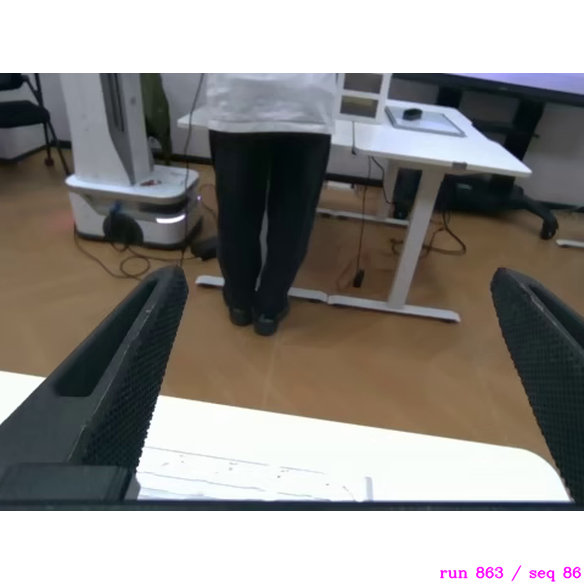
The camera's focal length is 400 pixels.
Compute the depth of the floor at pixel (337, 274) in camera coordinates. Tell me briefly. Roughly 1.99 metres from the viewpoint.
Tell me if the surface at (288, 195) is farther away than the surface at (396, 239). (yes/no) no
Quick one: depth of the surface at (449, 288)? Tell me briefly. That's 1.96 metres.
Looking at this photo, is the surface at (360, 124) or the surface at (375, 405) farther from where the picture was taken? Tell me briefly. The surface at (360, 124) lies farther out.
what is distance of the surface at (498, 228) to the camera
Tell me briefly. I'd estimate 2.63 metres.
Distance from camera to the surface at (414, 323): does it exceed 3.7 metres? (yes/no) no
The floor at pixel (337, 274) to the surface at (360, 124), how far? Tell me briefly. Somewhere around 0.72 metres.
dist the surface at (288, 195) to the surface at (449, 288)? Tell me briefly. Roughly 1.12 metres in a straight line.
